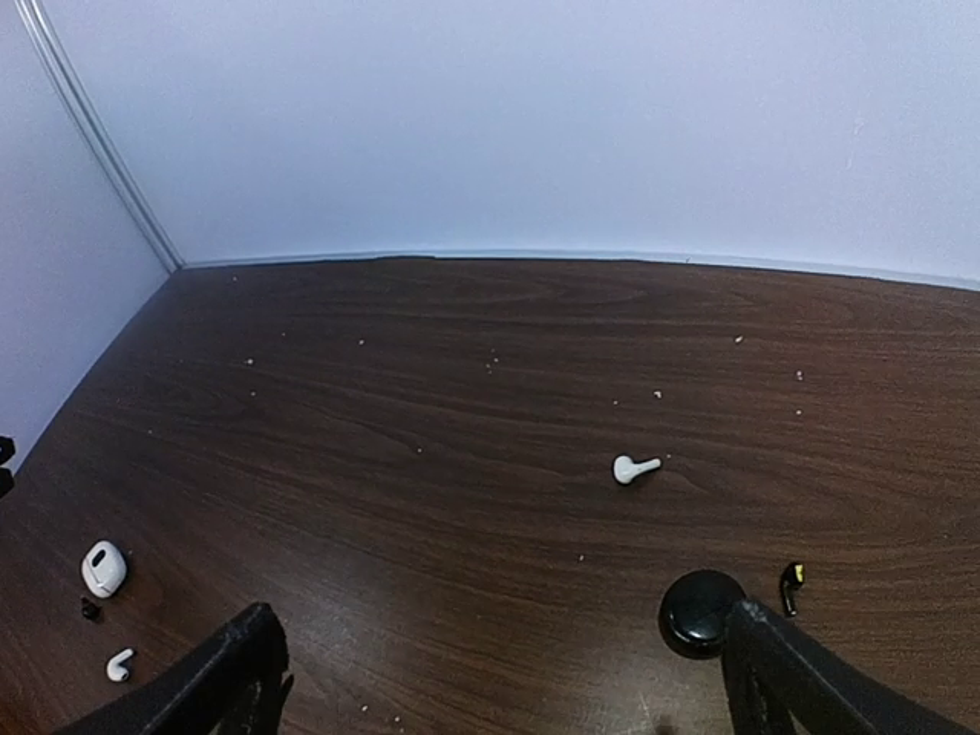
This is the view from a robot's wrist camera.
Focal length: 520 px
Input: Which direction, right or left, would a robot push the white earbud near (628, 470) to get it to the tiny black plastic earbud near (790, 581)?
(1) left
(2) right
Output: 2
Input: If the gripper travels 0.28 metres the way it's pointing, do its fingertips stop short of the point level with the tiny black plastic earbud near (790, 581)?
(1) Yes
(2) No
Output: 2
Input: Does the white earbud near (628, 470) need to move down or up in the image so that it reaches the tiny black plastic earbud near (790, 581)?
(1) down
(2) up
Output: 1
